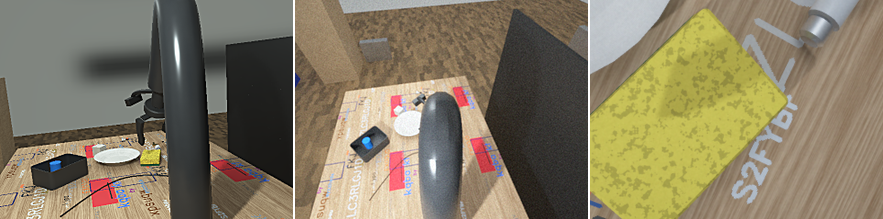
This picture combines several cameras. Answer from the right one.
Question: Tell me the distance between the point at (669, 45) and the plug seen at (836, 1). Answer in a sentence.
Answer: distance from the point at (669, 45) to the plug seen at (836, 1) is roughly 3.6 in

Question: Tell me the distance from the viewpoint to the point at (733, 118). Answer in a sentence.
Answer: From where the picture was taken, the point at (733, 118) is about 7.2 in away.

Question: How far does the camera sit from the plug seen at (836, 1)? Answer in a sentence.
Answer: In camera coordinates, the plug seen at (836, 1) has a depth of 7.9 in.

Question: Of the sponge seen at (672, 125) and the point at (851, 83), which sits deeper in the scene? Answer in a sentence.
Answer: Comparing the point at (851, 83) and the sponge seen at (672, 125), the more distant object is the point at (851, 83).

